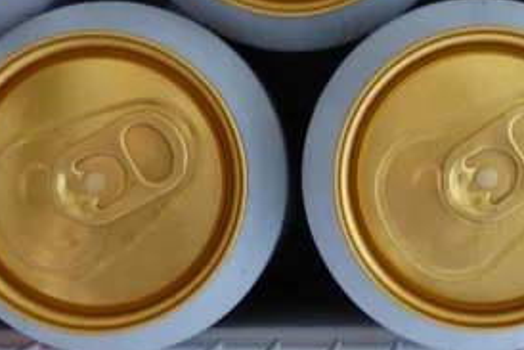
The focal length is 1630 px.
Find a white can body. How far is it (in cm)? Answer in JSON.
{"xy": [255, 155], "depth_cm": 29.8}
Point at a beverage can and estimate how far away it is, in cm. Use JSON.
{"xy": [109, 178], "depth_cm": 29.4}
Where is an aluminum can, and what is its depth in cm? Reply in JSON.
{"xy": [479, 175], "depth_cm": 28.8}
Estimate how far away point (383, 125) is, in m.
0.290
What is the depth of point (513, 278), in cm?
29.2
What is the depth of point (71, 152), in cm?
29.3
